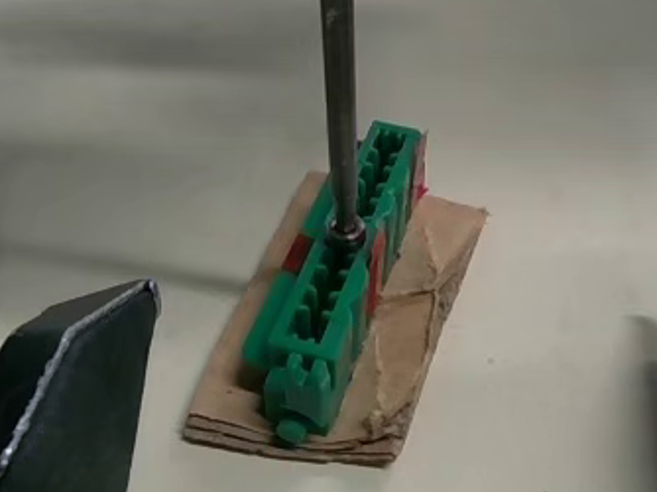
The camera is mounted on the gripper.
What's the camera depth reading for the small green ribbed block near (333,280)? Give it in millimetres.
97 mm.
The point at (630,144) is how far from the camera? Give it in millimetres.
141 mm.
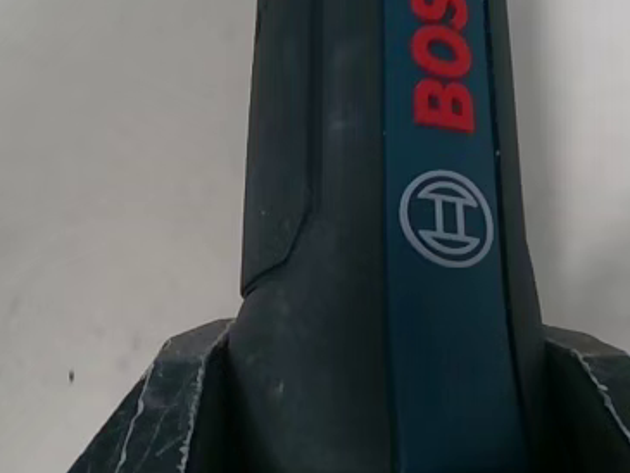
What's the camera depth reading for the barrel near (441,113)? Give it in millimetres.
83 mm.
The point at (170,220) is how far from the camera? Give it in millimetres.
116 mm.
